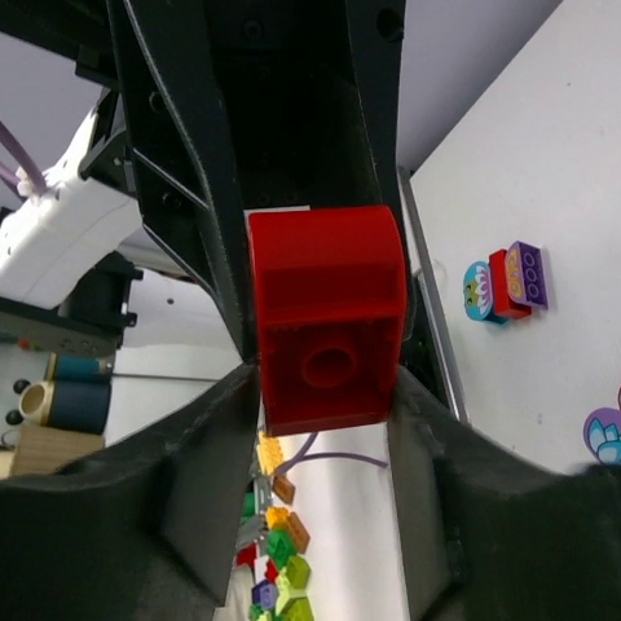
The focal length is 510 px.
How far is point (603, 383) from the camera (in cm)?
41.4
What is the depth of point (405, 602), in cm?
8.2
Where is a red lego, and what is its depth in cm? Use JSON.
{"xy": [327, 265], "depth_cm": 10.4}
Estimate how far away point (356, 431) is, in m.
0.735
